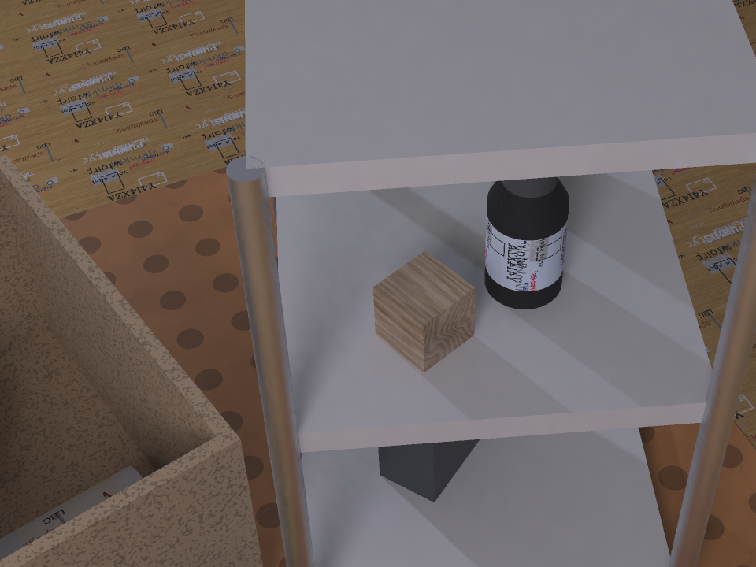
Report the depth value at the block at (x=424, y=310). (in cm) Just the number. 73.0
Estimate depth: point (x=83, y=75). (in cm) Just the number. 248.4
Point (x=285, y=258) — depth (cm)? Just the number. 81.4
